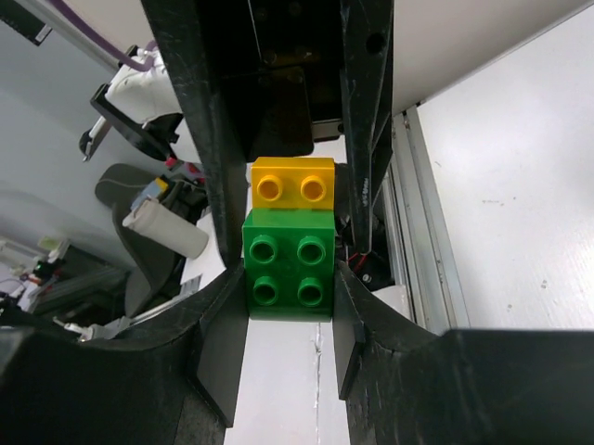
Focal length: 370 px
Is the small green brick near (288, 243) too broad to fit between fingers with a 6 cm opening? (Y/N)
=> N
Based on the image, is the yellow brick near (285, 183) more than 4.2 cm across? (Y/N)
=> N
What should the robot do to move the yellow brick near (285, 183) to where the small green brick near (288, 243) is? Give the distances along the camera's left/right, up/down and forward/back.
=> Right: 0.2 cm, down: 2.2 cm, back: 1.2 cm
